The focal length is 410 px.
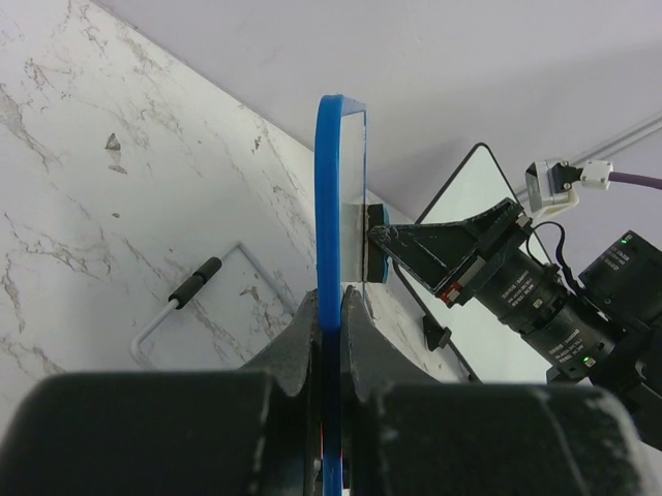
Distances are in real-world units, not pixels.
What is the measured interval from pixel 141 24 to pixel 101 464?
0.422 m

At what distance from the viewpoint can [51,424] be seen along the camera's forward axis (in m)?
0.032

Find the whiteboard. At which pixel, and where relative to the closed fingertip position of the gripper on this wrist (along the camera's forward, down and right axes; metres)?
(330, 208), offset (-0.052, -0.028, 0.000)

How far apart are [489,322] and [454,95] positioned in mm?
349

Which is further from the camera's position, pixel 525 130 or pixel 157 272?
pixel 525 130

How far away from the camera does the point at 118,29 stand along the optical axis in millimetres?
339

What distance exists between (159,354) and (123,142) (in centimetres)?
15.4

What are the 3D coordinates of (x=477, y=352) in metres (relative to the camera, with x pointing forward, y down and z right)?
(0.614, 0.157, 0.214)

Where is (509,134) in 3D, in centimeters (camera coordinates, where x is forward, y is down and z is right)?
(71.5, -20.4, 30.6)

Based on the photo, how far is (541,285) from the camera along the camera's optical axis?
0.321 metres

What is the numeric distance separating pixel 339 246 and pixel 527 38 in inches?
22.02

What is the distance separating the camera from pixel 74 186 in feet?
0.763

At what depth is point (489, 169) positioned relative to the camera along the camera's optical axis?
2.185 ft

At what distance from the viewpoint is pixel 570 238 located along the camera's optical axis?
881mm

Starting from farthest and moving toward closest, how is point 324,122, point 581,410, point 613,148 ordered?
1. point 613,148
2. point 324,122
3. point 581,410

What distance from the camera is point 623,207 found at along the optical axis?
2.746 ft

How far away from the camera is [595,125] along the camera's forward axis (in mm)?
789

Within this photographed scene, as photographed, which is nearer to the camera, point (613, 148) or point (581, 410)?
point (581, 410)
